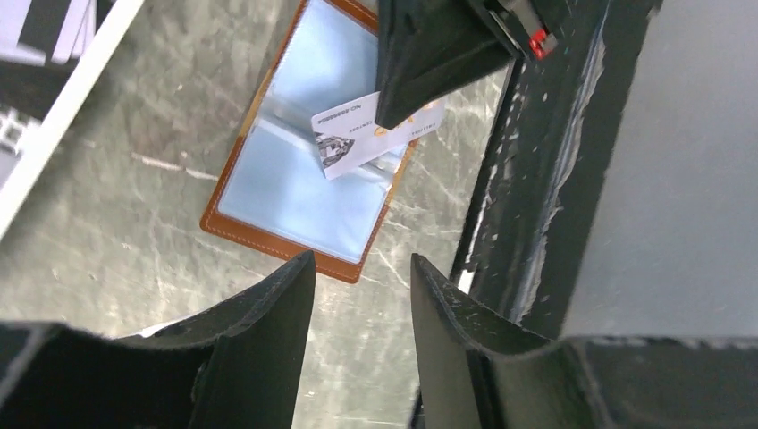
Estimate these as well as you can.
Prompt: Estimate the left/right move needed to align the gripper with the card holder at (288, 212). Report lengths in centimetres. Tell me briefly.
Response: Just about 5.0 cm to the left.

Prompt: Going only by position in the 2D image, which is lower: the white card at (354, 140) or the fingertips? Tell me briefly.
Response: The fingertips are lower in the 2D image.

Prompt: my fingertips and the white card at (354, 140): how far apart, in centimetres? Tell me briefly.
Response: My estimate: 10.3 cm.

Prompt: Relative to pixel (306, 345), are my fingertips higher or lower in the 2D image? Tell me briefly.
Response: In the 2D image, the fingertips appear higher than pixel (306, 345).

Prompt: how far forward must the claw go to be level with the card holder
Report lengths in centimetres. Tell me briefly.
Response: Looks like 7.2 cm.

